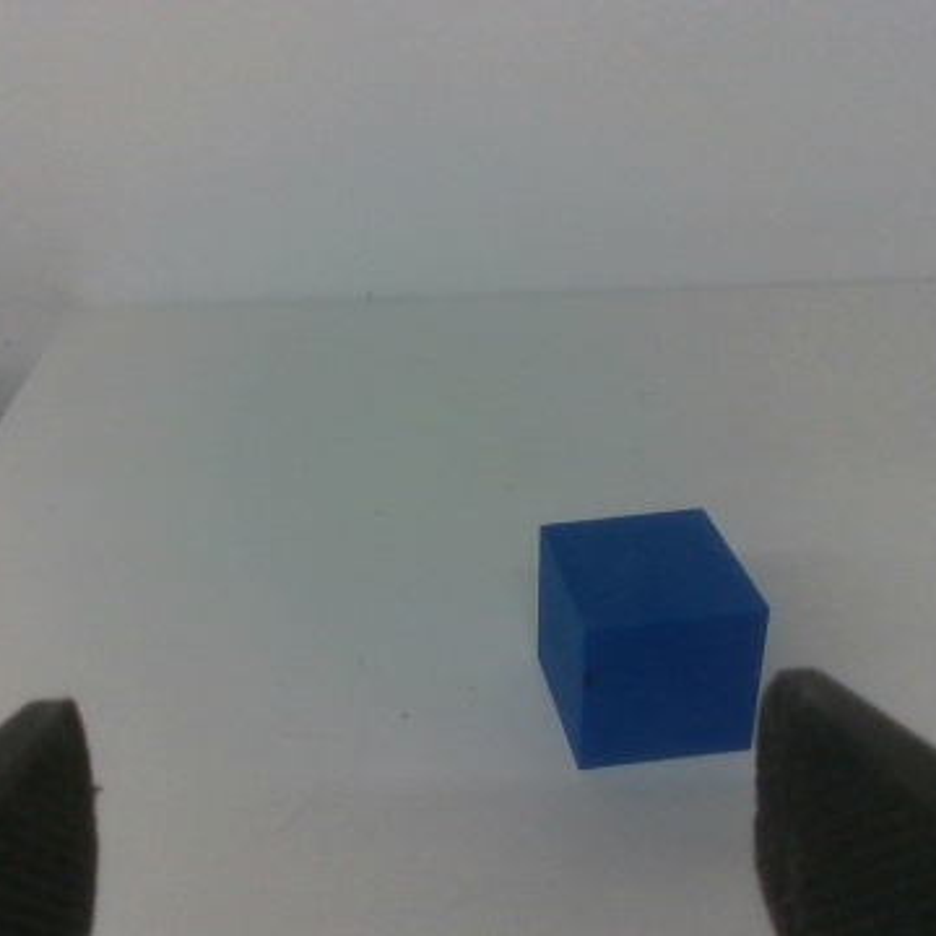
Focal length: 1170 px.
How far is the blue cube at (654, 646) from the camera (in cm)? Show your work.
Physical size ≈ 6.9 cm
Endpoints: (641, 515), (666, 758)
Size in the image = √((666 - 641)² + (758 - 515)²) = 244 px
Depth = focal length · physical size / size in the image = 1170 · 6.9 / 244 = 33.1 cm
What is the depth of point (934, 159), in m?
0.60
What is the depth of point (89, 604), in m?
0.41
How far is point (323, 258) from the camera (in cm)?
63.4
